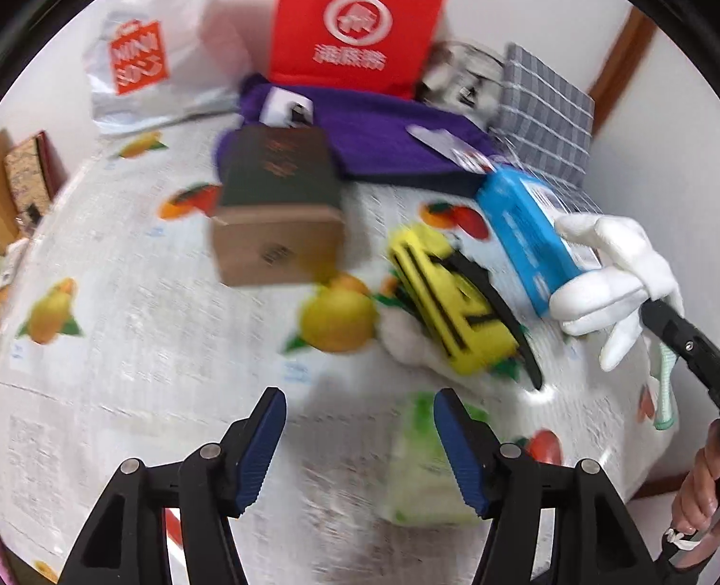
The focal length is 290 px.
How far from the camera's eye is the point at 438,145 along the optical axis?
1.126ft

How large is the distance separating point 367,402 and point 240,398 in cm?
7.5

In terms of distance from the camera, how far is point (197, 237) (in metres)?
0.21

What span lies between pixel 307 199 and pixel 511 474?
161mm

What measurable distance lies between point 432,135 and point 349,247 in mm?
251

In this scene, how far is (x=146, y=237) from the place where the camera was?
197mm

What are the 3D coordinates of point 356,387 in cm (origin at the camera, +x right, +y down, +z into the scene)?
(-0.2, 5.7, 17.0)

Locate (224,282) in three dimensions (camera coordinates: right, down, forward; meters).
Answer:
(-0.091, -0.008, 0.183)

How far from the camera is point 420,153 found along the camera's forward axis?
0.34 m

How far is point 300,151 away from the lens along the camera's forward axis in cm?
18.9

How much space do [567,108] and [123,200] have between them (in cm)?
69.0

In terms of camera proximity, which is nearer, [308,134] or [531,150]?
[308,134]

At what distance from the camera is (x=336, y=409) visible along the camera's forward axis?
0.16m

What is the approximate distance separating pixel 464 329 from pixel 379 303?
0.222 feet

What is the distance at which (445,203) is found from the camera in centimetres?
29.9

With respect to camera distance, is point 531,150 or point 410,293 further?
point 531,150

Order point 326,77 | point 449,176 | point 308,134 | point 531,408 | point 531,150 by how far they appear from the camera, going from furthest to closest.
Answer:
point 531,150 → point 326,77 → point 449,176 → point 308,134 → point 531,408

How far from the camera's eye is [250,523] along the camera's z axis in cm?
11.2

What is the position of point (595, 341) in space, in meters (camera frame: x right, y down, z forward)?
(0.262, 0.047, 0.245)

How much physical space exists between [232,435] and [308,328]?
11.1 cm

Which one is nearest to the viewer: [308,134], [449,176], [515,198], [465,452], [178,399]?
[465,452]

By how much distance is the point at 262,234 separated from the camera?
15.6cm

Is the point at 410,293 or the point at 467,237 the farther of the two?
the point at 467,237
